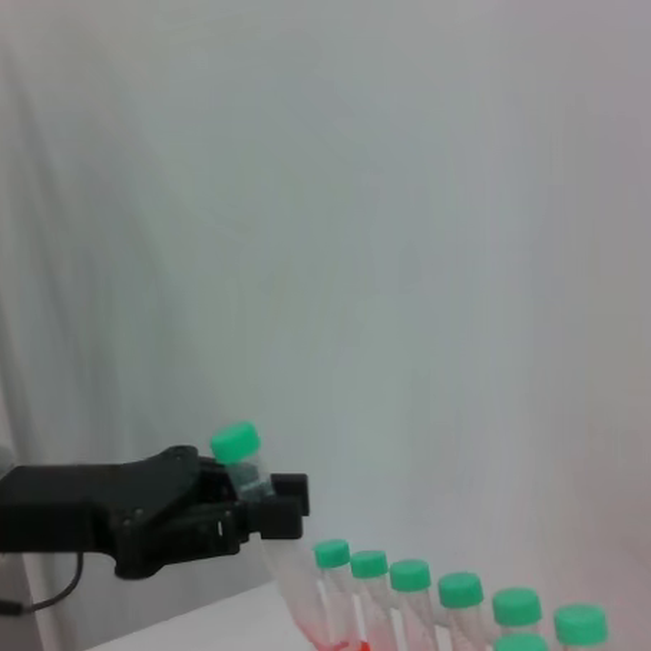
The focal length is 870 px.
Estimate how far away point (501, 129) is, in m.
0.58
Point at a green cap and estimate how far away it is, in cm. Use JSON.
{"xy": [581, 624], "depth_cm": 37.9}
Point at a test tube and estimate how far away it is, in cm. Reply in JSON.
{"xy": [459, 588], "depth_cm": 44.4}
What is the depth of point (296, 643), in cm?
70.9
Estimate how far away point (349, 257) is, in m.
0.74
